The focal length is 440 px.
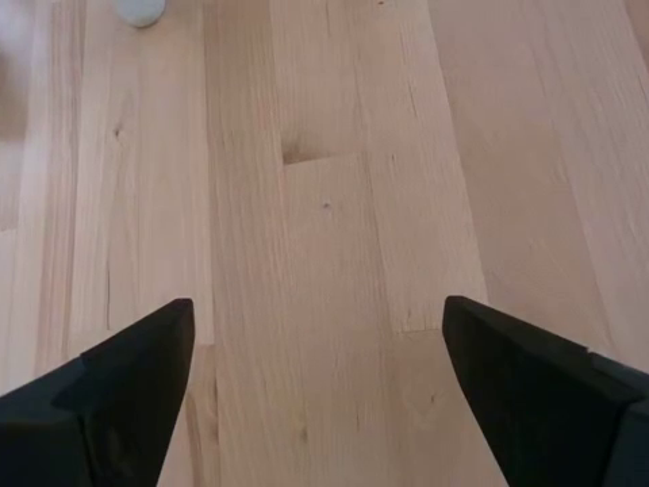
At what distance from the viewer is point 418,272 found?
22.6 cm

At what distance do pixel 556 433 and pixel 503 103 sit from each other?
20.2 cm

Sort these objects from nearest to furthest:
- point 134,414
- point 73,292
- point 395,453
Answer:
point 134,414 < point 395,453 < point 73,292

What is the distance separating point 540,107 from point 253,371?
7.89 inches

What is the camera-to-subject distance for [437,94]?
0.25 metres

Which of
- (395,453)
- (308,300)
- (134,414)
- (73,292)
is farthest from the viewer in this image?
(73,292)

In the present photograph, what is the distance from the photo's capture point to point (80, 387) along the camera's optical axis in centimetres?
5.9

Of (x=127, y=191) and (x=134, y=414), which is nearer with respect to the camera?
(x=134, y=414)

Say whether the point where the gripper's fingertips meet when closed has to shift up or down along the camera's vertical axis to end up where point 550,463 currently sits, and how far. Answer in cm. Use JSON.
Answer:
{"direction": "down", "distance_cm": 1.8}

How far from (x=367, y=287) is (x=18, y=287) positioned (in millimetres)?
221

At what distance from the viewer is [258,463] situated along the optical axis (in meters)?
0.22

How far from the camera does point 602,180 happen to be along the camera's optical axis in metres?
0.22

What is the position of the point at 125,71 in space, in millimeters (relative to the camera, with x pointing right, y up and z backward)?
(-137, 118, -291)

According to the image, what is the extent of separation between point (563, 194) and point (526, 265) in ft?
0.13

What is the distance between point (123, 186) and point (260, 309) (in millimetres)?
122

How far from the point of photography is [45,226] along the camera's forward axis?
27.2 cm

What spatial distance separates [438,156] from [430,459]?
0.15m

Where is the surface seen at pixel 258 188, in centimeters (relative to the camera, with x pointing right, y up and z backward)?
(-3.8, 3.1, -25.2)

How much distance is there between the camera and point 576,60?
0.783 ft

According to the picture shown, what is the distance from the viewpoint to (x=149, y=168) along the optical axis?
268 millimetres

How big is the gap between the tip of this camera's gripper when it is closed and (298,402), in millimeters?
126

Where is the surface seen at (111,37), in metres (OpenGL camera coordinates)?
(-0.152, 0.147, -0.301)

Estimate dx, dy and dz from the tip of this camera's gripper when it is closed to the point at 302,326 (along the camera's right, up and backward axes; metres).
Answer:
(-0.013, -0.024, -0.119)

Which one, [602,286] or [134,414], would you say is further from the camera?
[602,286]

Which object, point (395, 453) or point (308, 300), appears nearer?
point (395, 453)

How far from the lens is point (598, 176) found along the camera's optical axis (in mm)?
223

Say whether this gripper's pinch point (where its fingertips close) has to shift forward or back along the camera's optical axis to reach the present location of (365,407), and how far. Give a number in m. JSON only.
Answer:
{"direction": "forward", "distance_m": 0.105}
